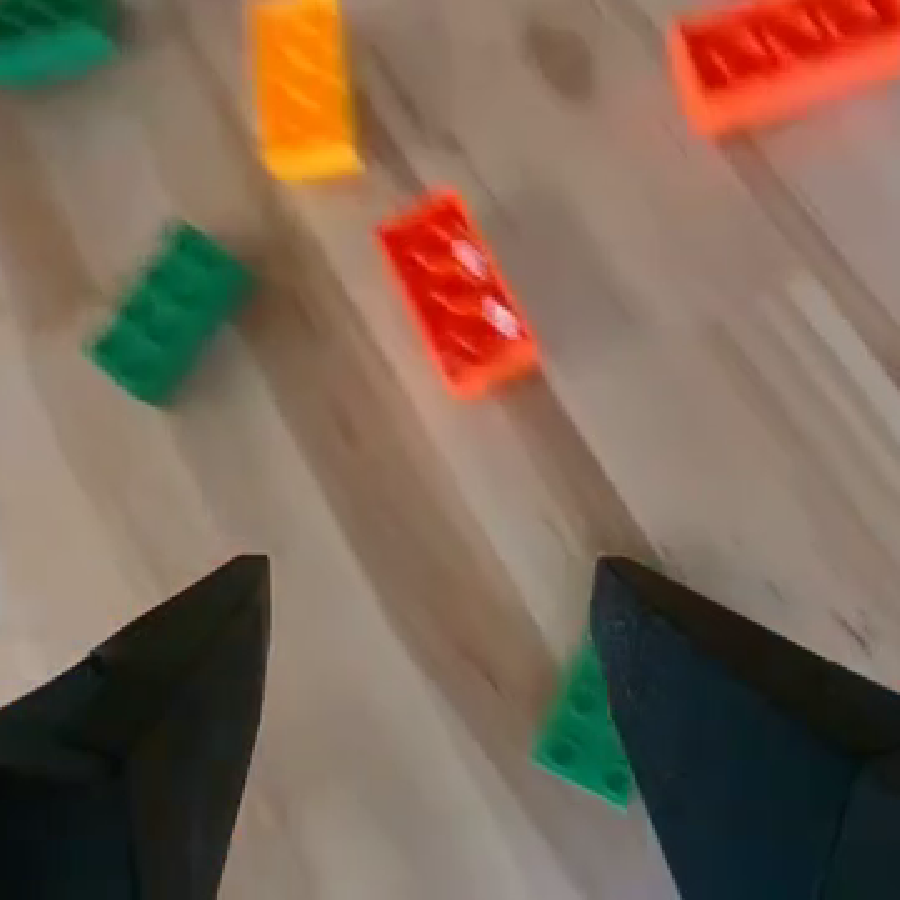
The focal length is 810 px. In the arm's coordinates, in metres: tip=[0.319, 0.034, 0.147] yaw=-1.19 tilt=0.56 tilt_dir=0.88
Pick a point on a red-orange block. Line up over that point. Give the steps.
Red-orange block: at (453, 286)
Going straight down, the gripper lands at: (553, 580)
Gap right in the picture ≈ -0.027 m
Gap up in the picture ≈ 0.096 m
Picture right, in the arm's axes = (cos(yaw), sin(yaw)) = (cos(-1.19), sin(-1.19)) = (0.372, -0.928)
Picture up, in the arm's axes = (-sin(yaw), cos(yaw)) = (0.928, 0.372)
Move = gap right · picture right + gap up · picture up = -0.027 · (0.372, -0.928) + 0.096 · (0.928, 0.372) = (0.079, 0.061) m
Target = tip + move = (0.319, 0.034) + (0.079, 0.061) = (0.398, 0.095) m
Distance to move = √(0.079² + 0.061²) = 0.100 m
Already lined up (within 0.02 m)? 0.100 ≥ 0.02, so no
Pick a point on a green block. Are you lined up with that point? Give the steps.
Green block: at (193, 288)
Going straight down, the gripper lands at: (553, 580)
Gap right in the picture ≈ -0.123 m
Gap up in the picture ≈ 0.105 m
Picture right, in the arm's axes = (cos(yaw), sin(yaw)) = (cos(-1.19), sin(-1.19)) = (0.372, -0.928)
Picture up, in the arm's axes = (-sin(yaw), cos(yaw)) = (0.928, 0.372)
Move = gap right · picture right + gap up · picture up = -0.123 · (0.372, -0.928) + 0.105 · (0.928, 0.372) = (0.052, 0.153) m
Target = tip + move = (0.319, 0.034) + (0.052, 0.153) = (0.371, 0.187) m
Distance to move = √(0.052² + 0.153²) = 0.162 m
Lined up (within 0.02 m)? 0.162 ≥ 0.02, so no
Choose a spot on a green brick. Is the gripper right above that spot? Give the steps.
Green brick: at (31, 48)
Going straight down, the gripper lands at: (553, 580)
Gap right in the picture ≈ -0.200 m
Gap up in the picture ≈ 0.215 m
Picture right, in the arm's axes = (cos(yaw), sin(yaw)) = (cos(-1.19), sin(-1.19)) = (0.372, -0.928)
Picture up, in the arm's axes = (-sin(yaw), cos(yaw)) = (0.928, 0.372)
Move = gap right · picture right + gap up · picture up = -0.200 · (0.372, -0.928) + 0.215 · (0.928, 0.372) = (0.125, 0.266) m
Target = tip + move = (0.319, 0.034) + (0.125, 0.266) = (0.444, 0.300) m
Distance to move = √(0.125² + 0.266²) = 0.294 m
Lined up (within 0.02 m)? 0.294 ≥ 0.02, so no
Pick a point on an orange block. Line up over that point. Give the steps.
Orange block: at (293, 146)
Going straight down, the gripper lands at: (553, 580)
Gap right in the picture ≈ -0.084 m
Gap up in the picture ≈ 0.153 m
Picture right, in the arm's axes = (cos(yaw), sin(yaw)) = (cos(-1.19), sin(-1.19)) = (0.372, -0.928)
Picture up, in the arm's axes = (-sin(yaw), cos(yaw)) = (0.928, 0.372)
Move = gap right · picture right + gap up · picture up = -0.084 · (0.372, -0.928) + 0.153 · (0.928, 0.372) = (0.111, 0.135) m
Target = tip + move = (0.319, 0.034) + (0.111, 0.135) = (0.430, 0.169) m
Distance to move = √(0.111² + 0.135²) = 0.175 m
Already lined up (within 0.02 m)? 0.175 ≥ 0.02, so no
